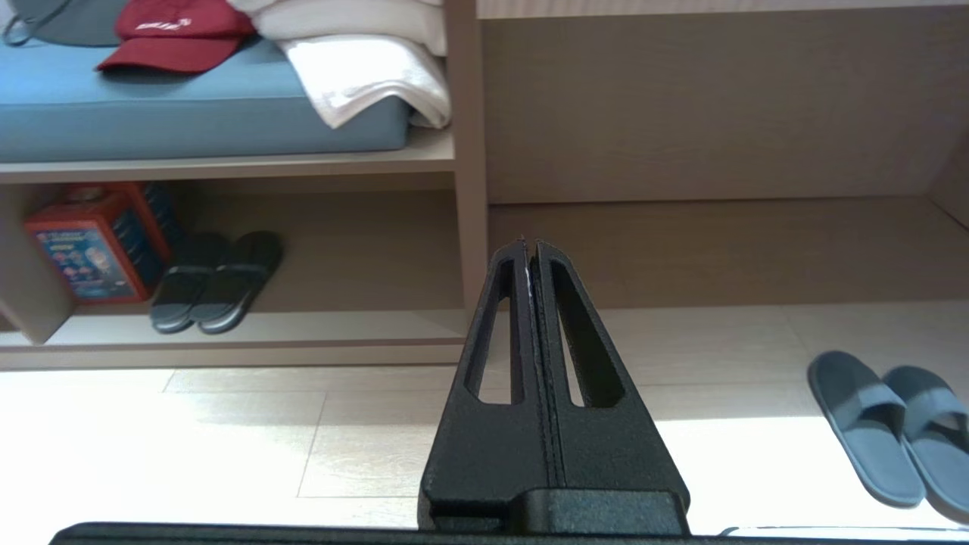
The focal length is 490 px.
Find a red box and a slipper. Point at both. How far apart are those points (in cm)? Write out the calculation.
Red box: at (85, 229), depth ≈ 86.4 cm
Slipper: at (863, 407), depth ≈ 77.5 cm
Difference across the image ≈ 134.3 cm
Depth difference = 86.4 - 77.5 = 8.9 cm
Total distance = sqrt(difference across the image^2 + depth difference^2) = sqrt(134.3^2 + 8.9^2) = 134.6 cm
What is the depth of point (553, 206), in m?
1.304
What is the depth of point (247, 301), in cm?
94.9
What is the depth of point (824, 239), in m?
1.172
